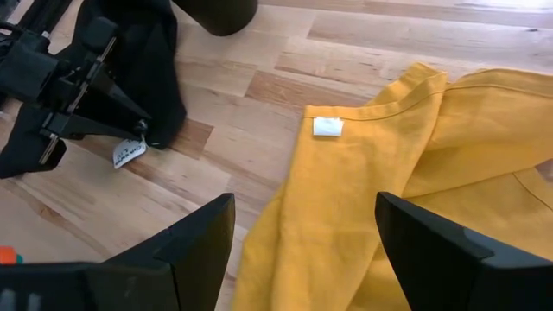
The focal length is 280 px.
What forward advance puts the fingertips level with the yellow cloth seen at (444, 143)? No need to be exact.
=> About 11 cm.
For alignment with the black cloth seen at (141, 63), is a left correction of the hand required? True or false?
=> True.
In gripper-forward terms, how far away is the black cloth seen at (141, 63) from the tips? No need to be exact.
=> 31 cm in the pointing direction.
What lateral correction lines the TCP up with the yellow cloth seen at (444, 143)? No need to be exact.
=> Should be 12 cm to the right.
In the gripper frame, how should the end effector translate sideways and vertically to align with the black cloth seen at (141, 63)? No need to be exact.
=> You'd move 21 cm to the left and 4 cm up.
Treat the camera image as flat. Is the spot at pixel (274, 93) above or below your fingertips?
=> In the camera image, the spot at pixel (274, 93) is above the fingertips.
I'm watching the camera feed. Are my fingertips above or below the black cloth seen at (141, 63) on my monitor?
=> In the photo, the fingertips are below the black cloth seen at (141, 63).
